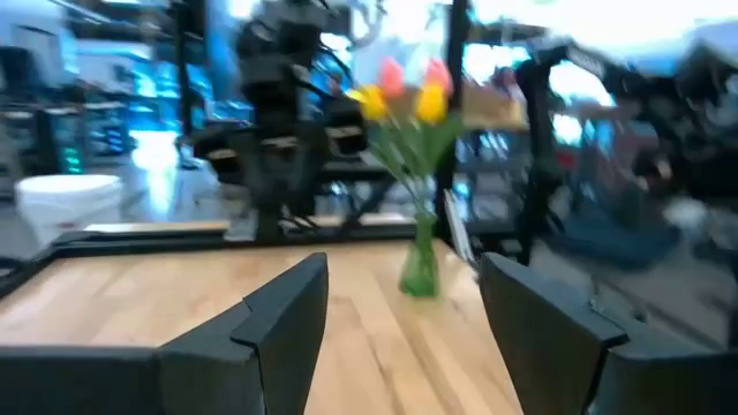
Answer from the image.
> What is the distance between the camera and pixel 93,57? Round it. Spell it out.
four hundred two centimetres
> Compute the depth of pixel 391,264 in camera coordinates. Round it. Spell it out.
sixty-eight centimetres
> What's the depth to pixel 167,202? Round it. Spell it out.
three hundred forty-five centimetres
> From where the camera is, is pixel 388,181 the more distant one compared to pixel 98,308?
yes
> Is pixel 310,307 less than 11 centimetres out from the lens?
yes
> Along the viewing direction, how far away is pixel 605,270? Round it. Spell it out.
one hundred seventy-five centimetres
